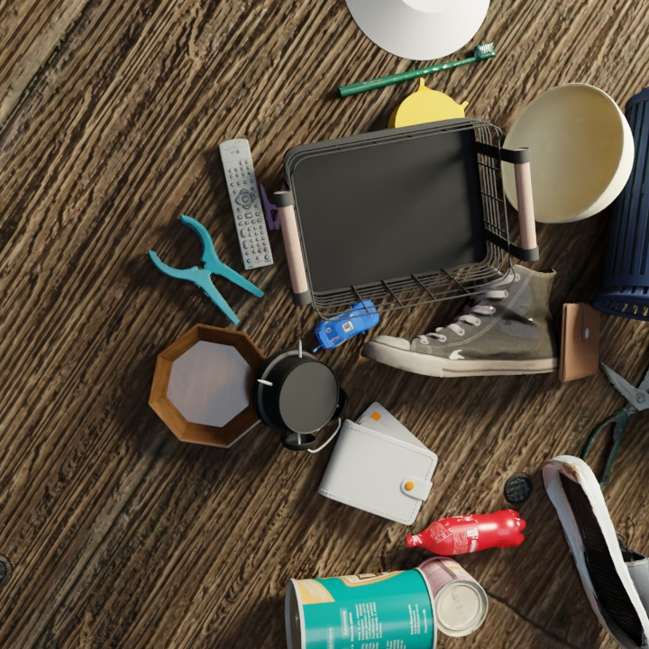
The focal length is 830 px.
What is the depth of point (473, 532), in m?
0.93
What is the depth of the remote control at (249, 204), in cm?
87.6
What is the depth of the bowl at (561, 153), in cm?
90.9
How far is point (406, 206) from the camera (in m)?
0.76
